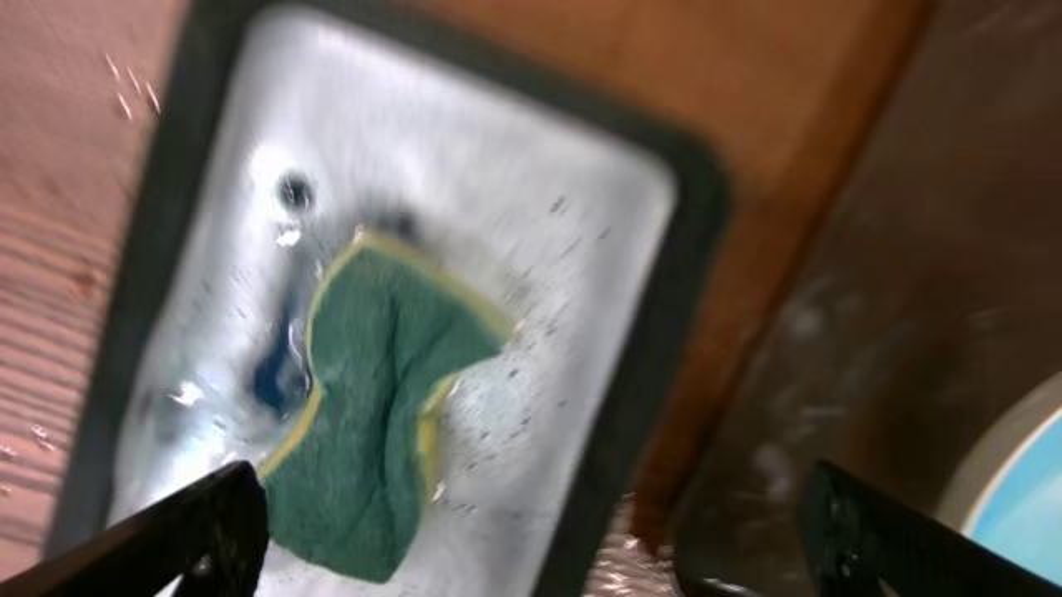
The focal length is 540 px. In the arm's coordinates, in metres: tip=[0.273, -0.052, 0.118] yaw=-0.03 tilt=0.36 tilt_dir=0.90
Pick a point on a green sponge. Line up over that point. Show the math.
Green sponge: at (400, 325)
Where the gripper would land: (463, 343)
Error right in the image ≈ -0.022 m
Error up in the image ≈ 0.008 m
Image right, in the arm's axes = (cos(yaw), sin(yaw)) = (cos(-0.03), sin(-0.03)) = (1.000, -0.030)
Image up, in the arm's axes = (-sin(yaw), cos(yaw)) = (0.030, 1.000)
Move = error right · image right + error up · image up = -0.022 · (1.000, -0.030) + 0.008 · (0.030, 1.000) = (-0.022, 0.009) m
Goal = tip + move = (0.273, -0.052) + (-0.022, 0.009) = (0.251, -0.043) m
Distance to move = √((-0.022)² + 0.009²) = 0.024 m
Lined up already (within 0.02 m)? 0.024 ≥ 0.02, so no
